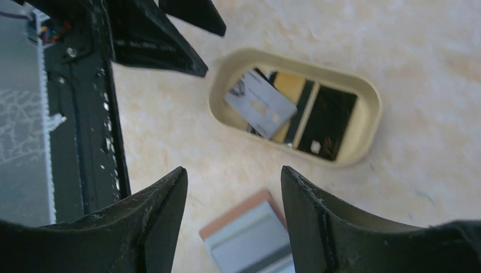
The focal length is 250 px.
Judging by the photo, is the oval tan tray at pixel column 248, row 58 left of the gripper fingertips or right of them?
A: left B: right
B
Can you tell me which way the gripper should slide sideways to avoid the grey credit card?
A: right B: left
B
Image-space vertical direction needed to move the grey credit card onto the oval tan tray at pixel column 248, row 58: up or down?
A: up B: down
A
